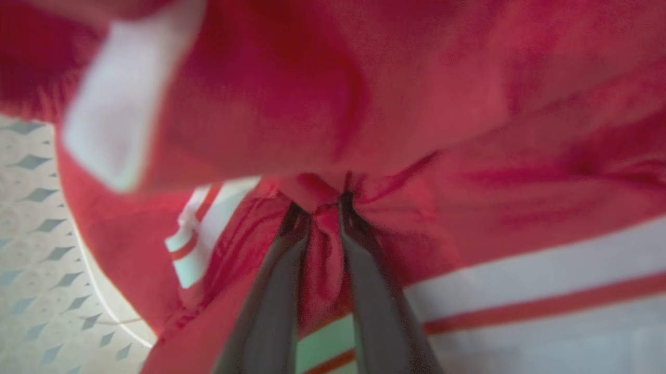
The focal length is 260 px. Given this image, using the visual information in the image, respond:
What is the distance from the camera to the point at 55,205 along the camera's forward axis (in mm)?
100

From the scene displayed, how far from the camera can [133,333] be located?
0.116 meters

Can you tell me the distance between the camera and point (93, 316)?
0.358 ft

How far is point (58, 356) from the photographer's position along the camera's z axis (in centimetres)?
9.2

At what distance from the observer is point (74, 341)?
0.324ft

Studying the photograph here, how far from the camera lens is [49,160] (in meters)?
0.097
